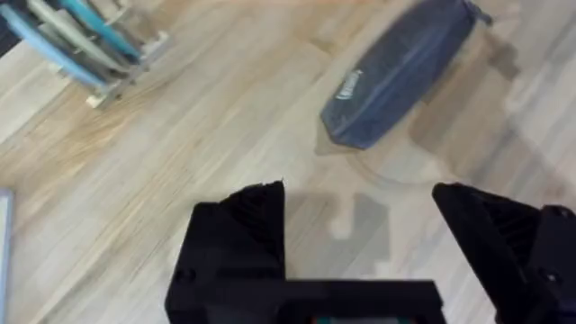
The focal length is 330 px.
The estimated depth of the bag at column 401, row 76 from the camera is 13.5 in.
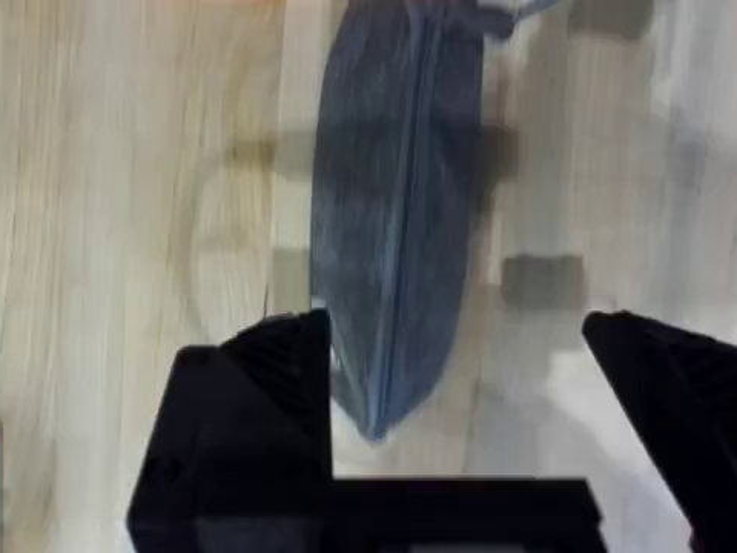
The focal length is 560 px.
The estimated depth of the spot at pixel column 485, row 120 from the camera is 13.4 in.
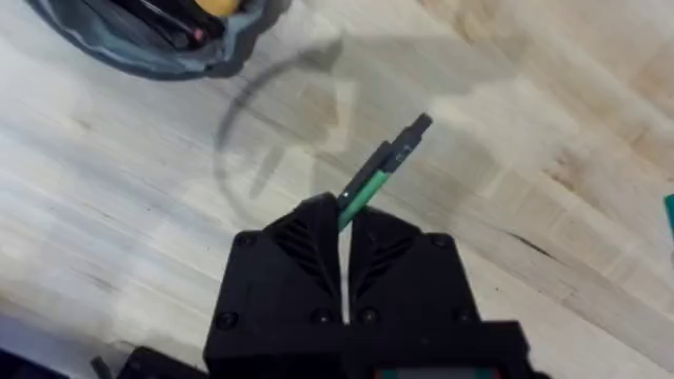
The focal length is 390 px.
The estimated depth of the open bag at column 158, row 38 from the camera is 9.7 in.
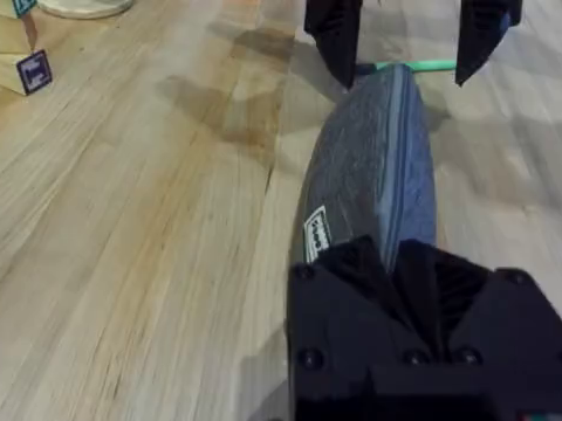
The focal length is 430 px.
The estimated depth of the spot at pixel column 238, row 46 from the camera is 17.6 in.
